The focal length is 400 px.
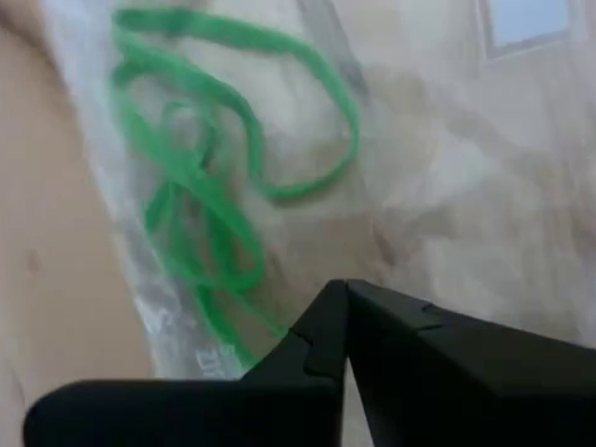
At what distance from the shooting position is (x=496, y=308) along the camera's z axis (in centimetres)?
10.8

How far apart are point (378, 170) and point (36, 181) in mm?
98

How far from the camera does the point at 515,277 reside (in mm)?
107

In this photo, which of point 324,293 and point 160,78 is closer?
point 324,293

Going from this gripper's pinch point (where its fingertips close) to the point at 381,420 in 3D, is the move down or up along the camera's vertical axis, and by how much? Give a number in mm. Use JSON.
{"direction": "down", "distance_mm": 18}

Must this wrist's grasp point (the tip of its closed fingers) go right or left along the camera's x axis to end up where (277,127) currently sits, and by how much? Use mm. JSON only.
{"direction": "left", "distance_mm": 18}

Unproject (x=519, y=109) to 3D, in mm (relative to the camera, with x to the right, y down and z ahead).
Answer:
(59, -30, 105)

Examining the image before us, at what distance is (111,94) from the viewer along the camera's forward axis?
0.376 feet

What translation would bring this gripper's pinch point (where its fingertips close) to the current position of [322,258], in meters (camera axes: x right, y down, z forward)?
(-0.006, -0.010, 0.000)

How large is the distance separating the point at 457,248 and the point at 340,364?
6.1 cm

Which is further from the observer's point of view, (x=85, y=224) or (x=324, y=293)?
(x=85, y=224)

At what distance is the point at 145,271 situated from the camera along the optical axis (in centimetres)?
11.3

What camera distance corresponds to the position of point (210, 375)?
11.1cm

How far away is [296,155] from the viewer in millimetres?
109

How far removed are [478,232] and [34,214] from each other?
0.127 meters

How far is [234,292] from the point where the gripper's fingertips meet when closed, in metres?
0.030

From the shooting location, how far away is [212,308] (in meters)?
0.112

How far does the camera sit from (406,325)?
73mm

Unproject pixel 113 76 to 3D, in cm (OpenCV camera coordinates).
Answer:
(-5.2, -4.2, 11.4)

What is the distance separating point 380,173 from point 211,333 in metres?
0.064

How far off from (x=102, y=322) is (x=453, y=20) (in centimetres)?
12.7

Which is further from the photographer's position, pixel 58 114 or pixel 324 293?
pixel 58 114

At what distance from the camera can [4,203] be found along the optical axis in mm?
119

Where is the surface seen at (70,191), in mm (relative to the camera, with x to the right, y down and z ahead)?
(-66, -9, 117)

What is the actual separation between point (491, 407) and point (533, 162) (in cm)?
8.6
